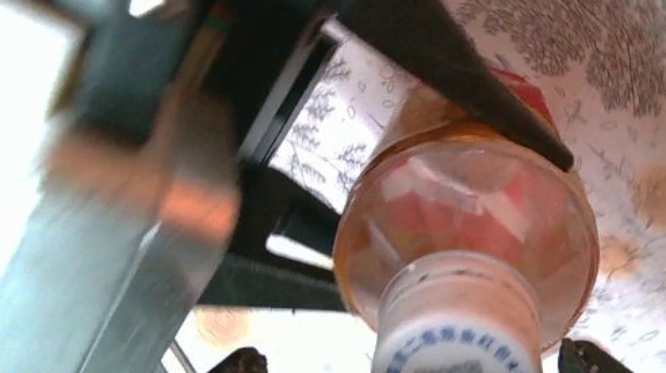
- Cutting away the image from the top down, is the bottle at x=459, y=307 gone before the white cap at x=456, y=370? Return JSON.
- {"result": "yes"}
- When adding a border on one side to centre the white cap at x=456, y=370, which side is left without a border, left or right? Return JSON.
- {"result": "left"}
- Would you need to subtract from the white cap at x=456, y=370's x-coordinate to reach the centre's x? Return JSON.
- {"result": "yes"}
